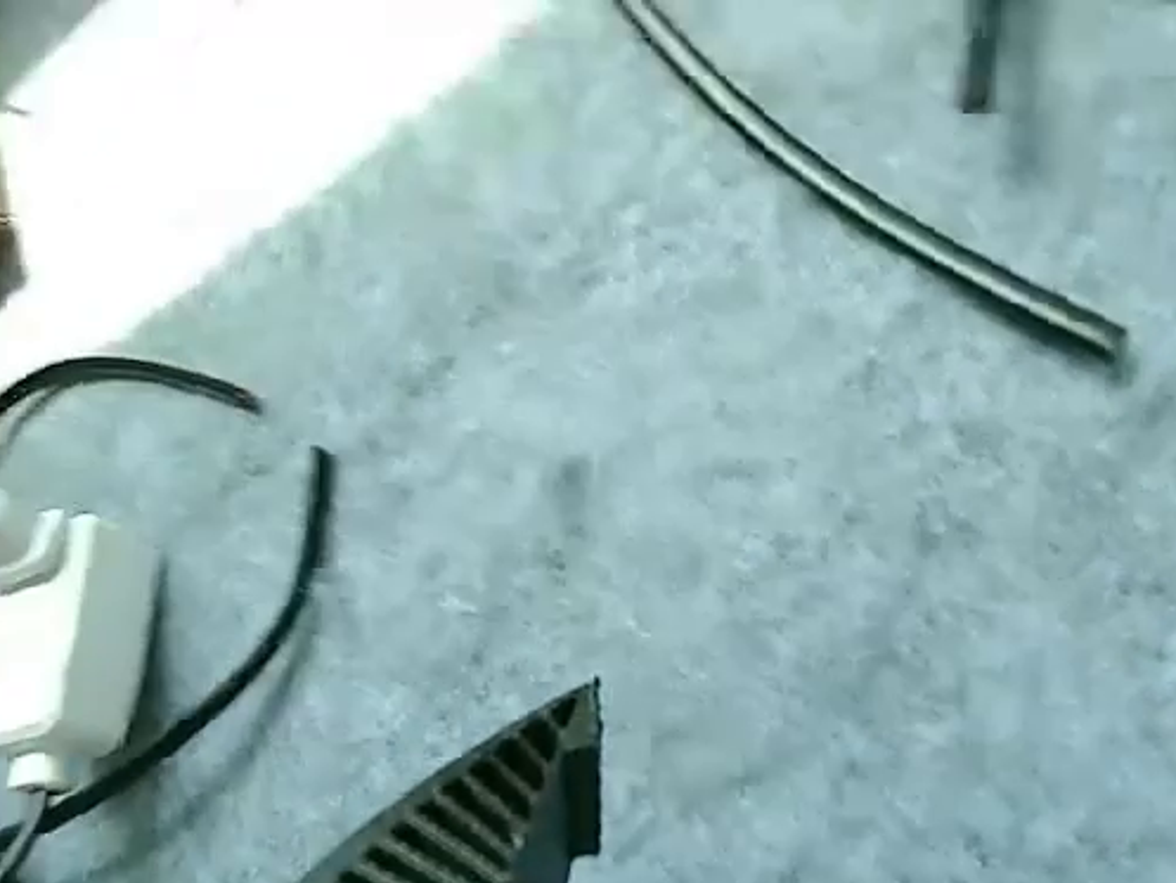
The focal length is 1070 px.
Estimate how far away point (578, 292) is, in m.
0.19
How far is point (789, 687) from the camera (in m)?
0.16
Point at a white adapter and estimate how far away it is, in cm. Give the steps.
Pixel: (65, 626)
Edges: (39, 788), (73, 516)
Apparent size = sqrt((73 - 39)^2 + (788 - 516)^2) = 274 px
Real size: about 5.5 cm
Depth = focal length * real size / apparent size = 1070 * 5.5 / 274 = 21.5 cm
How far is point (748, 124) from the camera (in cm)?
17.7
